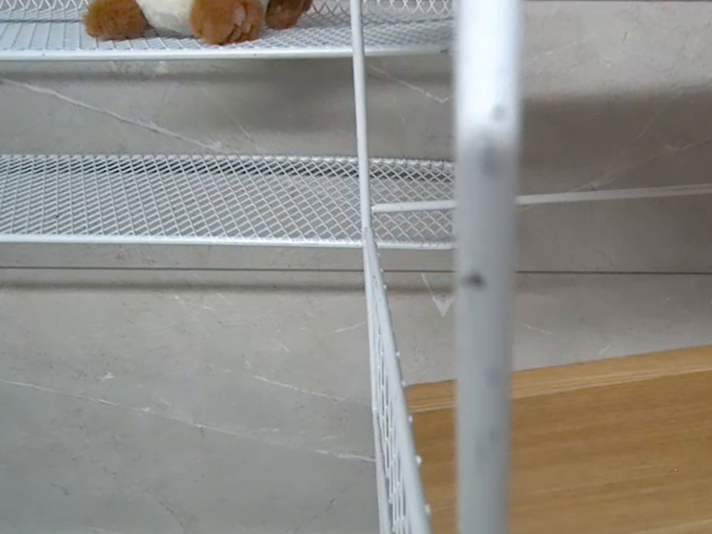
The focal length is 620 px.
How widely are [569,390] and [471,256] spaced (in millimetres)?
195

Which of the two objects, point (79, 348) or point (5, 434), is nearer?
point (79, 348)

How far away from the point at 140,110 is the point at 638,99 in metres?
0.303

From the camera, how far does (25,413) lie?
0.520 metres

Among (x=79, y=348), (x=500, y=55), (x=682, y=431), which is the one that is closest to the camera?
(x=500, y=55)

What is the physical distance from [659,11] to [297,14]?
0.207 meters

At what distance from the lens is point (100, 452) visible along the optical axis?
522mm

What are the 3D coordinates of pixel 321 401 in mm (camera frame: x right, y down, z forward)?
(-22, 94, 470)

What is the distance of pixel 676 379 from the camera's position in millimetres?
224

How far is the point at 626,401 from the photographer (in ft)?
0.708

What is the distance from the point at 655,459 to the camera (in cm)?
19.1

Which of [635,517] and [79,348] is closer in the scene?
[635,517]

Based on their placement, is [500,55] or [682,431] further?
[682,431]

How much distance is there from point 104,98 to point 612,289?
1.113 feet

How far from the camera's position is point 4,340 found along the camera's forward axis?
49.7 centimetres

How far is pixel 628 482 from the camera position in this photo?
0.599 feet

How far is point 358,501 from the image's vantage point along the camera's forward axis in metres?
0.499

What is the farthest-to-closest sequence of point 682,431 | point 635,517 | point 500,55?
point 682,431
point 635,517
point 500,55

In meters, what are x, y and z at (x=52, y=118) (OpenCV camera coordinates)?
(-0.178, -0.083, 0.423)

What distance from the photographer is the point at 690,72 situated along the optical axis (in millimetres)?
344

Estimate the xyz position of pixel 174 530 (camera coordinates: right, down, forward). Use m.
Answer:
(-0.143, 0.205, 0.540)

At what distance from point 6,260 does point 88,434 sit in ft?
0.444

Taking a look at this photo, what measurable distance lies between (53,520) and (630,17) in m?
0.563
